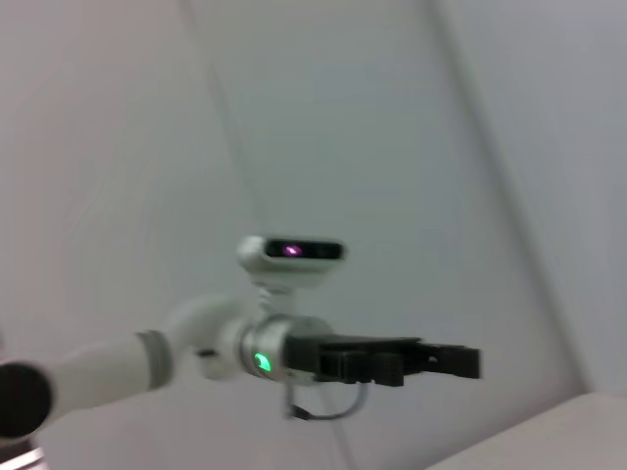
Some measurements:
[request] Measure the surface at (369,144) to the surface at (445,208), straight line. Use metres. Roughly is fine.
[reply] 0.16 m or so.
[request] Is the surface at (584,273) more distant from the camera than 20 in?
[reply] yes
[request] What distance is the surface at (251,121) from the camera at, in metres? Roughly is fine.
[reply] About 0.92 m from the camera.
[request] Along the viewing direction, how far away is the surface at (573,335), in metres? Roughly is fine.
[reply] 0.87 m or so.
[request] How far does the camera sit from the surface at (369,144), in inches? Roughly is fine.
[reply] Estimated at 37 in.
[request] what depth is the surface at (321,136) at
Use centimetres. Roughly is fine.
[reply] The depth is 93 cm.
